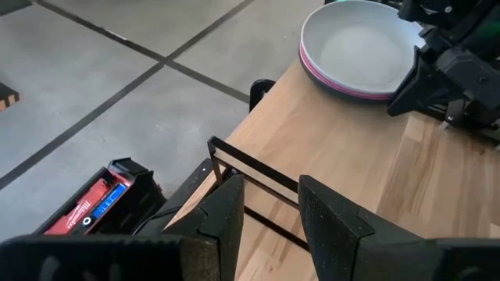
Query: Give the fingertip-relative position of the white plate at (358, 41), gripper frame. Use mm. Answer in a sentence.
Result: It needs 164mm right, 70mm up and 350mm forward.
